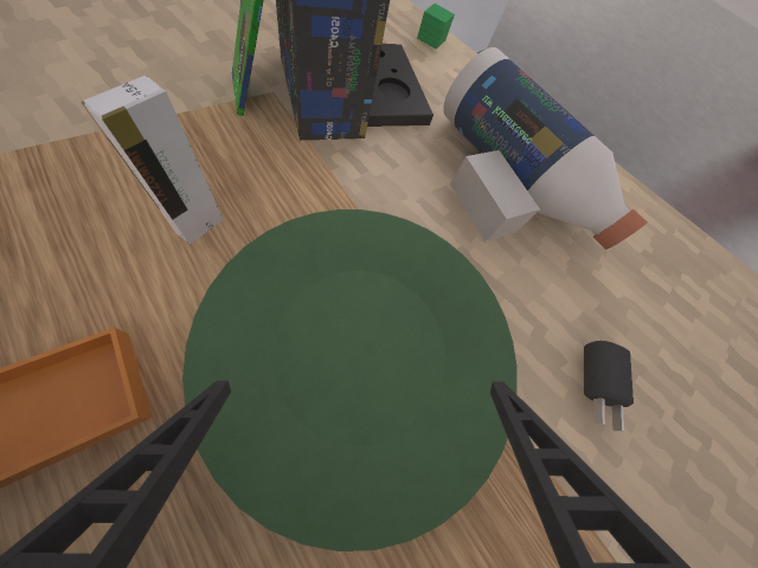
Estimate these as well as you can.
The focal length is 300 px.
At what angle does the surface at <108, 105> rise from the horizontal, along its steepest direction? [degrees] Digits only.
1
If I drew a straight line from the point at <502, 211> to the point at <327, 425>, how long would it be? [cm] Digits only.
18
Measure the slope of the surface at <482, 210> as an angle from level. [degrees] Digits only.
90
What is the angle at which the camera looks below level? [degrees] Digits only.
63
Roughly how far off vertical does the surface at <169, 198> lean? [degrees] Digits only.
0
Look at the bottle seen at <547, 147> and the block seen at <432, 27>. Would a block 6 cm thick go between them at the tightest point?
Yes.
